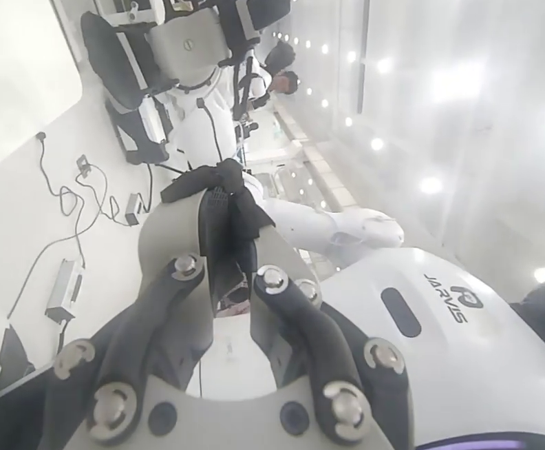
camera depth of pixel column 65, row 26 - 151 centimetres
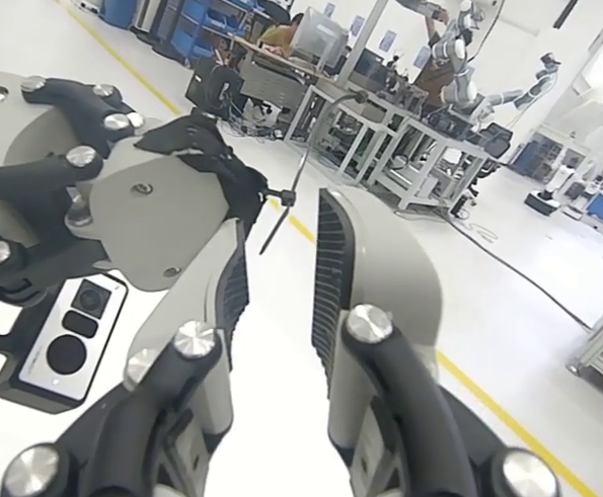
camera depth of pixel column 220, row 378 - 9 centimetres
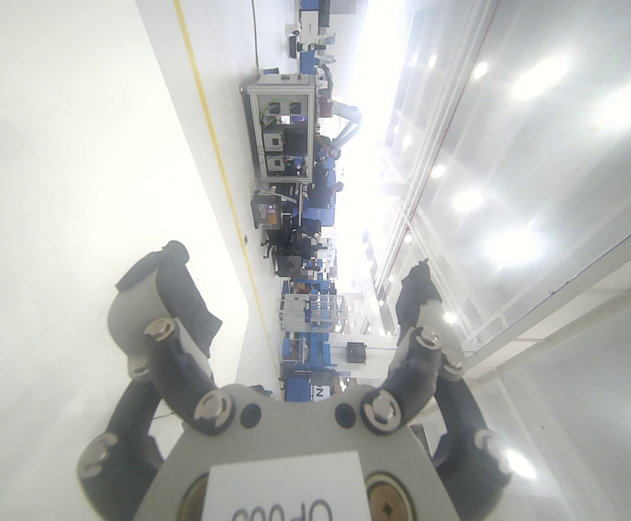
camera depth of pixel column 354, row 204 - 646 centimetres
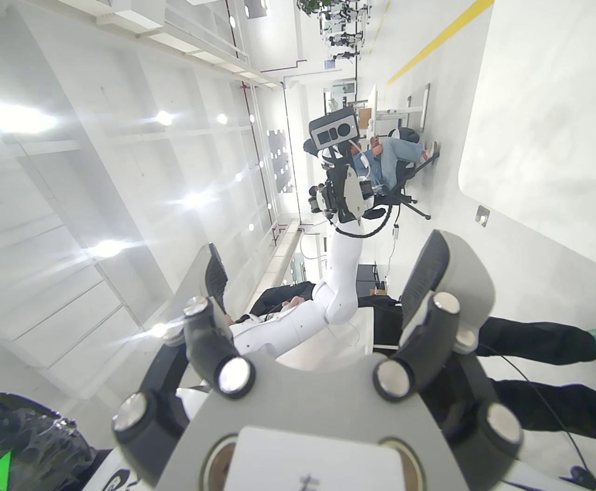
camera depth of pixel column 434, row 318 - 7 centimetres
